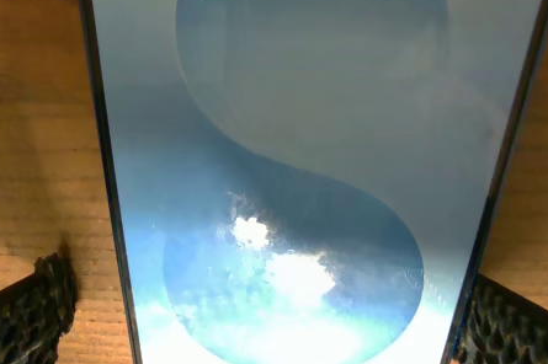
[request] How close are the fingertips to the phone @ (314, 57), distance-wise? In inches, please.
[reply] 2.3
